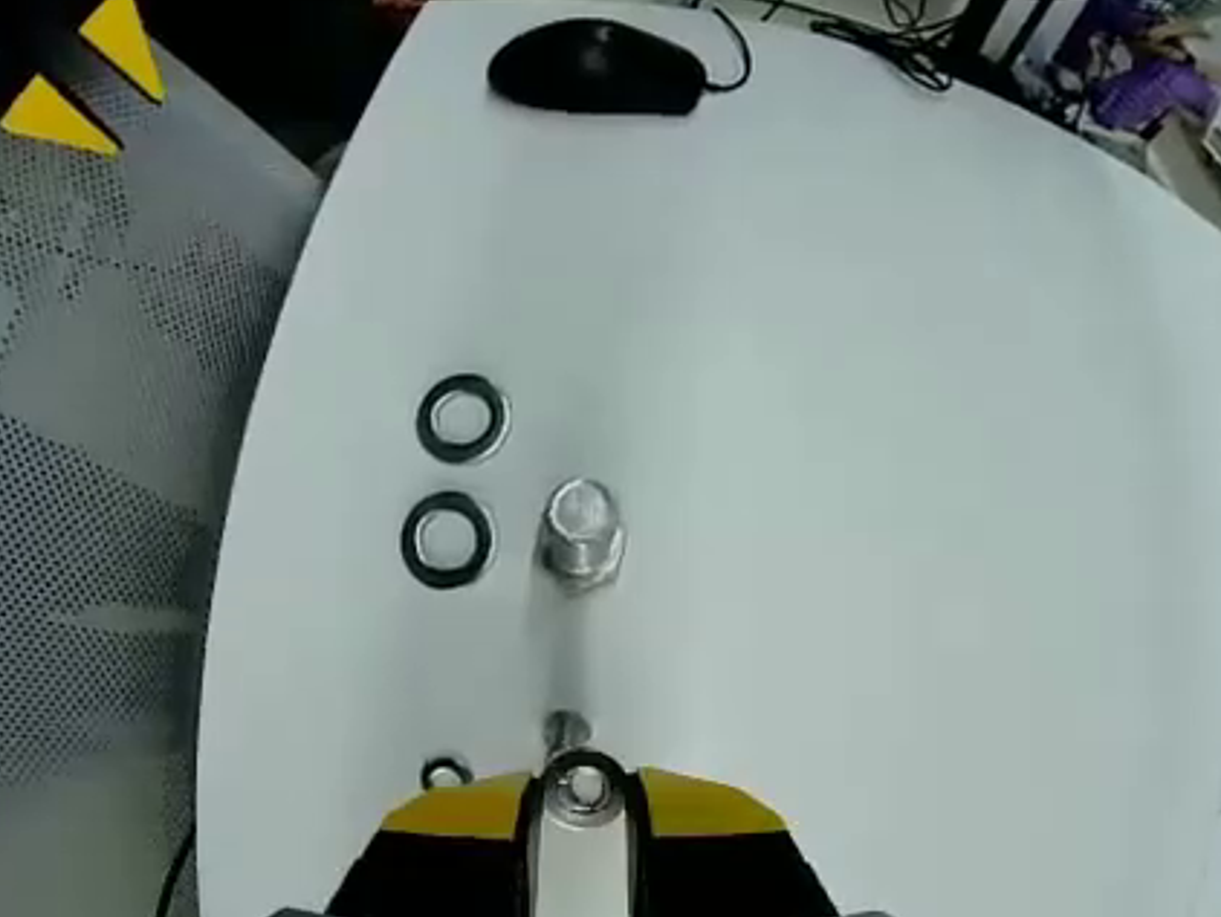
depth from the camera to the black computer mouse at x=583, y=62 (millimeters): 245
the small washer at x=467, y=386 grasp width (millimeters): 35
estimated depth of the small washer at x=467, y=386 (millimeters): 231
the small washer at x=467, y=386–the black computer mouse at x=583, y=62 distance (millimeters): 183
